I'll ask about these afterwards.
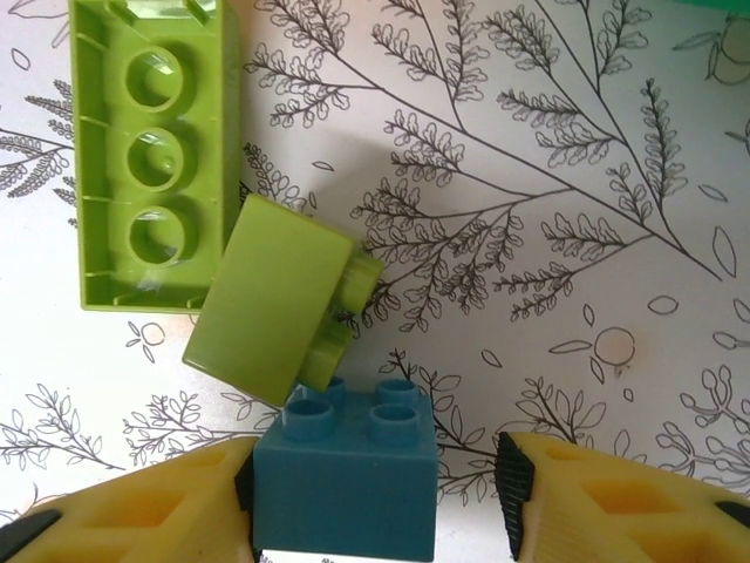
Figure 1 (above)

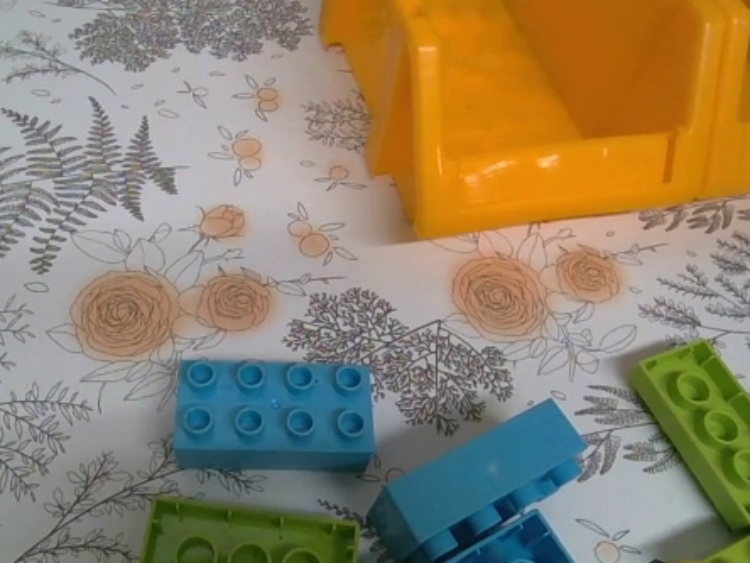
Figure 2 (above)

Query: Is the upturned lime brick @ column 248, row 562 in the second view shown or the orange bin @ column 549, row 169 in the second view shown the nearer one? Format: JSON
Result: {"answer": "upturned lime brick"}
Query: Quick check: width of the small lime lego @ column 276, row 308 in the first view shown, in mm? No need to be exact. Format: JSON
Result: {"answer_mm": 26}
